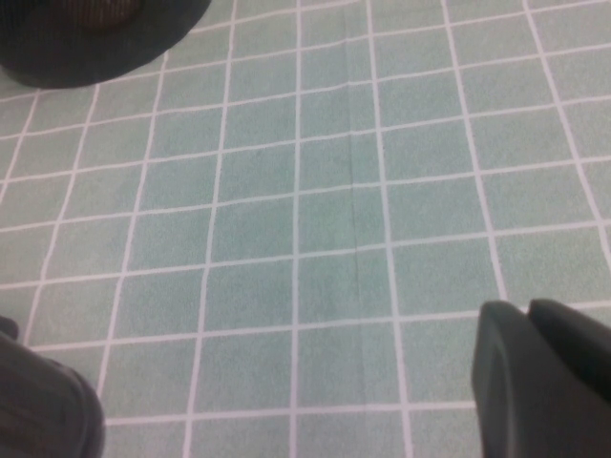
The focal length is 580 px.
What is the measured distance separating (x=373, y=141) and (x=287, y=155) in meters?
0.052

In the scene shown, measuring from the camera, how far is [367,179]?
324 mm

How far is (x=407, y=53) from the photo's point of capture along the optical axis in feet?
1.210

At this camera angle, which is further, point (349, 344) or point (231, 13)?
point (231, 13)

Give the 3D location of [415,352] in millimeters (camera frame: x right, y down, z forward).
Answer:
(51, 51, 266)

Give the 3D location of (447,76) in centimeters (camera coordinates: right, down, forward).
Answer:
(8.7, -9.9, 35.1)

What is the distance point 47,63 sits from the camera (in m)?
0.427

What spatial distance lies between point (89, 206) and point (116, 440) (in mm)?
149

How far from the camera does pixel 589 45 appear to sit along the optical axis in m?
0.341

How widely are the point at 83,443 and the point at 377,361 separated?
0.141m

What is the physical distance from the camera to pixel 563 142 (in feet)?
1.014

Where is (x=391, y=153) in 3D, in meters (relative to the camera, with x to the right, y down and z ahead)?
(0.050, -0.050, 0.330)

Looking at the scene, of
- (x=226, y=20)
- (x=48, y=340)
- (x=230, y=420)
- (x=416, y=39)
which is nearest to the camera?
(x=230, y=420)

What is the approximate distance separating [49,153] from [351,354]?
254 millimetres

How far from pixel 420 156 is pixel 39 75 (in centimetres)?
28.9

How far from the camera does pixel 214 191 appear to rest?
0.344 meters

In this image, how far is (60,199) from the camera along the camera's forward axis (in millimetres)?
366

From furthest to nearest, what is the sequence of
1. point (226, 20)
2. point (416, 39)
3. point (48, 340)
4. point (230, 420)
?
point (226, 20)
point (416, 39)
point (48, 340)
point (230, 420)

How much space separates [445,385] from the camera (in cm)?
25.6

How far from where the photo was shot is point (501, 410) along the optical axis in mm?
101

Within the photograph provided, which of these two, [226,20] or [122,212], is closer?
[122,212]

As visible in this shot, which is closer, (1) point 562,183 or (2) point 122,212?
(1) point 562,183

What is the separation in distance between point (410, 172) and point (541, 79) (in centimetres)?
9.5
